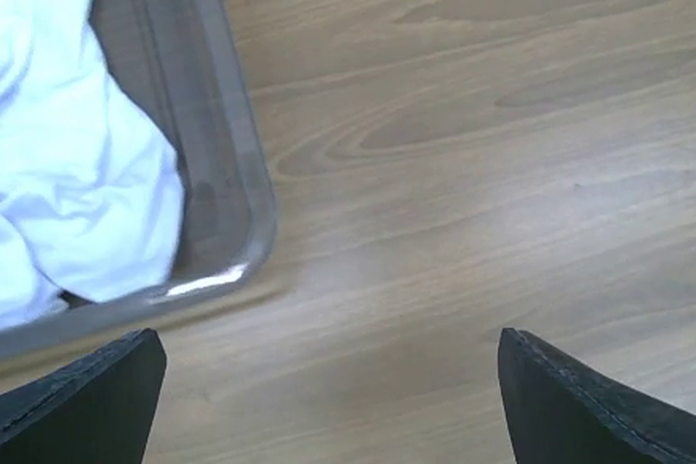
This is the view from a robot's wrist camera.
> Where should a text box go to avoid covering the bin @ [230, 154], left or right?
right
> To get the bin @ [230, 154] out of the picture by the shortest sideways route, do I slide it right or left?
left
